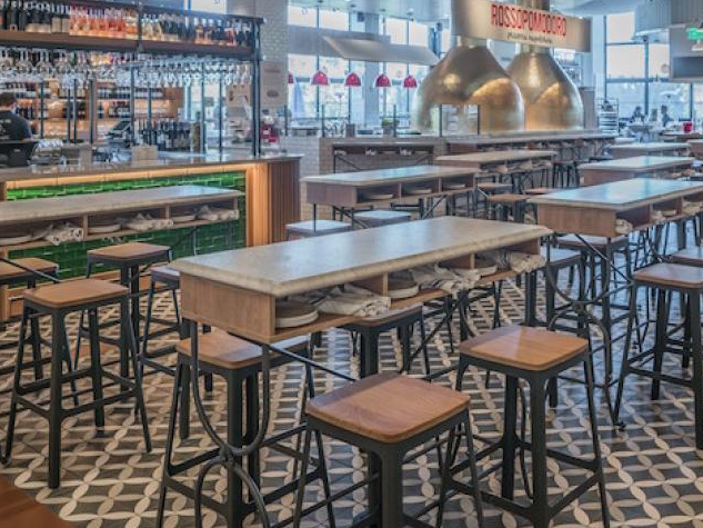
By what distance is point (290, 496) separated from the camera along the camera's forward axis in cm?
327

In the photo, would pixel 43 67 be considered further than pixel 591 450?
Yes

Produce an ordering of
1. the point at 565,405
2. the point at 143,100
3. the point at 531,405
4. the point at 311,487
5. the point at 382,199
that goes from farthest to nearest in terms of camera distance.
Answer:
1. the point at 143,100
2. the point at 382,199
3. the point at 565,405
4. the point at 311,487
5. the point at 531,405

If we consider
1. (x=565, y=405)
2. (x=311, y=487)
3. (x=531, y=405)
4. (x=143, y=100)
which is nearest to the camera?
(x=531, y=405)

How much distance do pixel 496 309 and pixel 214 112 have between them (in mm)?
12536

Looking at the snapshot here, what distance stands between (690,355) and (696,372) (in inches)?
35.0

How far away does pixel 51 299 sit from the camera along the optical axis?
347 cm

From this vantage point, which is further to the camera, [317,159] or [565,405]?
[317,159]

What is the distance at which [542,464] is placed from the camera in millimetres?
2738

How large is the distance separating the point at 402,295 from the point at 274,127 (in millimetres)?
10348

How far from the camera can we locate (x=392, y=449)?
87.4 inches

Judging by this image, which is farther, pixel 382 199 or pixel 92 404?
pixel 382 199

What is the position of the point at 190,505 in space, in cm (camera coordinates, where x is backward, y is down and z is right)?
(-322, 87, -58)

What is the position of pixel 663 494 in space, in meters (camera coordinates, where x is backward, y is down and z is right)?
(-3.29, 0.84, 1.15)

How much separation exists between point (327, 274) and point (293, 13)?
676 inches

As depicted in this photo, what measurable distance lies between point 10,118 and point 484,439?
16.6 ft

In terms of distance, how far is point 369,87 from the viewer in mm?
19754

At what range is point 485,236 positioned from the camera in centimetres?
321

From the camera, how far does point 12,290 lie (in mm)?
6067

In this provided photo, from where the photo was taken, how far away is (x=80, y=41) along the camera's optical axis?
21.3 ft

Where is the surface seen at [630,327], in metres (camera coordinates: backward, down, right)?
(-4.07, 0.29, 1.26)

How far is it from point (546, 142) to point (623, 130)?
7.10 m

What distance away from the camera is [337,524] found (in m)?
3.07
